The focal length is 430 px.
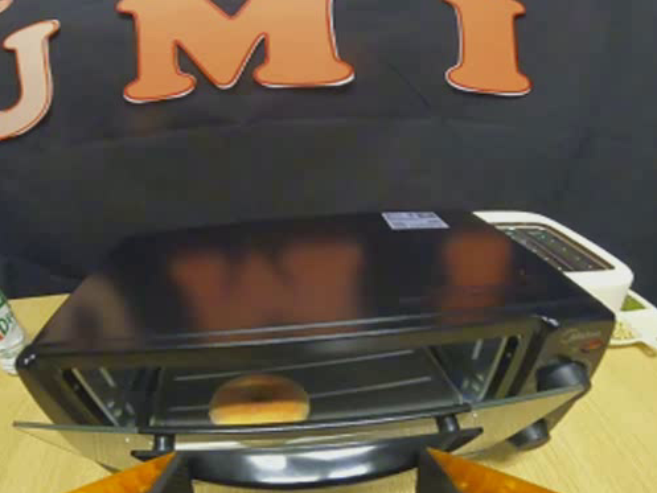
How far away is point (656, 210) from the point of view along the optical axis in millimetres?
879

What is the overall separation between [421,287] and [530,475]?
0.680 ft

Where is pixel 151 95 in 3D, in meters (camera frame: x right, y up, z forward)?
(-0.319, 0.336, 0.718)

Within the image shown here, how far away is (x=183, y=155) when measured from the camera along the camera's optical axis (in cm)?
77.2

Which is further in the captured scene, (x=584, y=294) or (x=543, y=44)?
(x=543, y=44)

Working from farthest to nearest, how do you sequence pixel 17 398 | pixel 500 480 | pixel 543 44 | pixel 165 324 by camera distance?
pixel 543 44
pixel 17 398
pixel 165 324
pixel 500 480

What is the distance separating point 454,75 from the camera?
0.75m

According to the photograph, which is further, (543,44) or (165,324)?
(543,44)

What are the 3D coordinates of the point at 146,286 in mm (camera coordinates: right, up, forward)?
(-122, -28, 271)

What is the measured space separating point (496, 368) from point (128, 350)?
21.3 centimetres

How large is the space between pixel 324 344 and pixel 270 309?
0.04 m

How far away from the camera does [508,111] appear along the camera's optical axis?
779 millimetres

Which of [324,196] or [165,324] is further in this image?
[324,196]

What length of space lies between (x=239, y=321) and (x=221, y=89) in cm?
64.8

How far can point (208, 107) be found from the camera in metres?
0.74

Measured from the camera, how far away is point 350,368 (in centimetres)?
34.1

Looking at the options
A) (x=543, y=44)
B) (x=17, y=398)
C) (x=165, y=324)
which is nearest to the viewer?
(x=165, y=324)

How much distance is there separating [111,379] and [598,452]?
405mm

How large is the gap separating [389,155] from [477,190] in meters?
0.20

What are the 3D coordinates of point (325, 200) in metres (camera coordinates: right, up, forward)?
(-0.004, 0.104, 0.836)

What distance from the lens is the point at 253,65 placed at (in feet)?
2.35

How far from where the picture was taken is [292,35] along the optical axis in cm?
68.8

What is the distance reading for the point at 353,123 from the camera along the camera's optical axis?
2.539 feet
